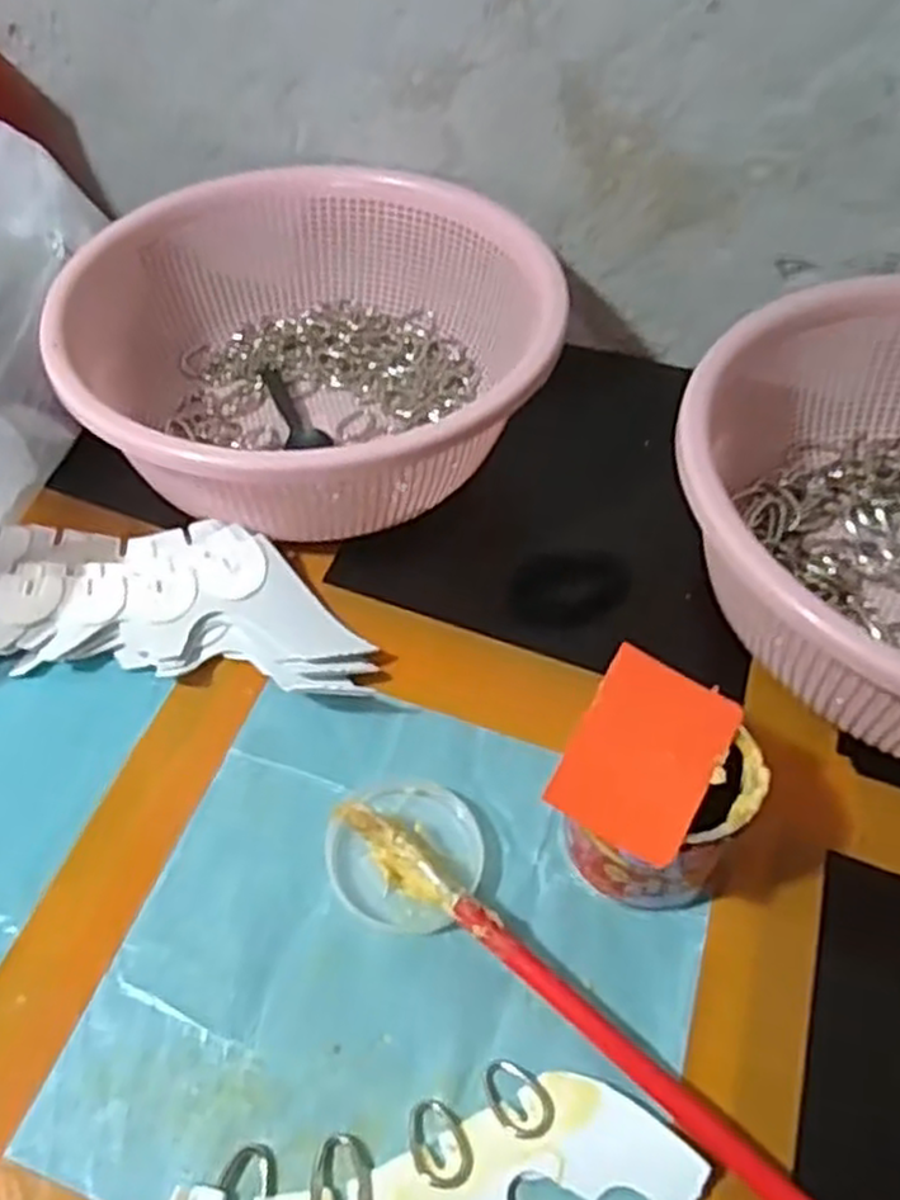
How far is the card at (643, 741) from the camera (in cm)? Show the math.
Edges: (688, 677), (599, 841)
Physical size: about 7.0 cm
Apparent size = sqrt((688 - 599)^2 + (841 - 677)^2) = 187 px
Focal length: about 920 px
Depth = focal length * physical size / apparent size = 920 * 7.0 / 187 = 34.4 cm
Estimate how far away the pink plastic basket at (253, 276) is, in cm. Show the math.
Edges: (37, 342), (564, 342)
Physical size: about 31.1 cm
Apparent size = 564 - 37 = 527 px
Depth = focal length * physical size / apparent size = 920 * 31.1 / 527 = 54.3 cm
